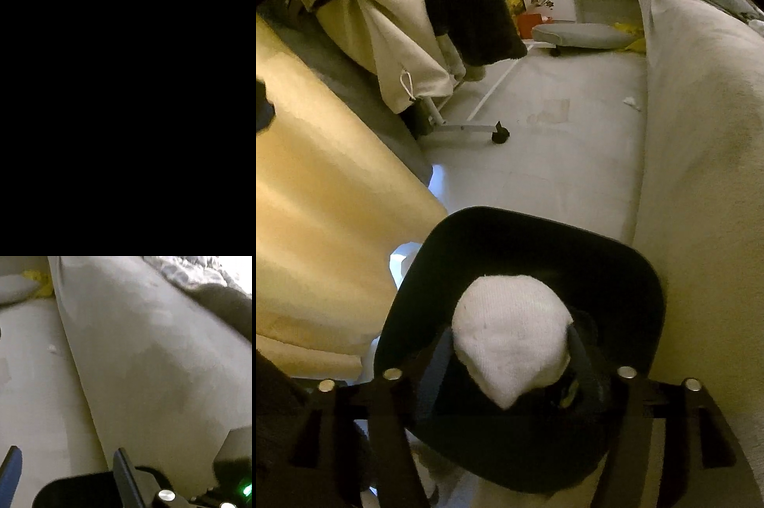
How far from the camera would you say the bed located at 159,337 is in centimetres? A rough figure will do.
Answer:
41 centimetres from the camera.
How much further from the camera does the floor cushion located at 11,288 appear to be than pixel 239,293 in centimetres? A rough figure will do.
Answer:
It's 52 centimetres deeper.
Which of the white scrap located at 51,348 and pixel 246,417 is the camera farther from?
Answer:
The white scrap located at 51,348 is more distant.
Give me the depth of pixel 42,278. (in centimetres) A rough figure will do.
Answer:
Roughly 128 centimetres from the viewpoint.
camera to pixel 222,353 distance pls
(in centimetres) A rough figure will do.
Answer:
The depth is 39 centimetres.
